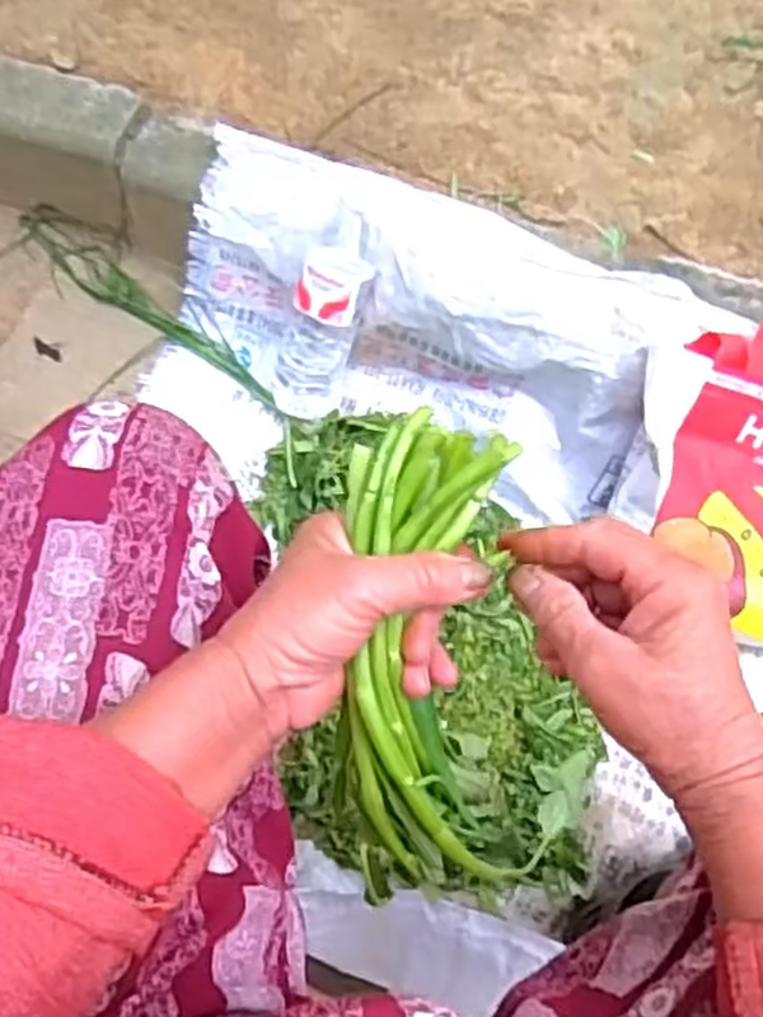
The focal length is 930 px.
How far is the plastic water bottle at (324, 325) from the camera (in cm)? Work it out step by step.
Endpoints: (353, 210), (294, 416)
Actual size: about 20.0 cm
Size in pixels = sqrt((353 - 294)^2 + (416 - 210)^2) = 214 px
Distance from the camera = focal length * actual size / size in pixels = 930 * 20.0 / 214 = 86.9 cm
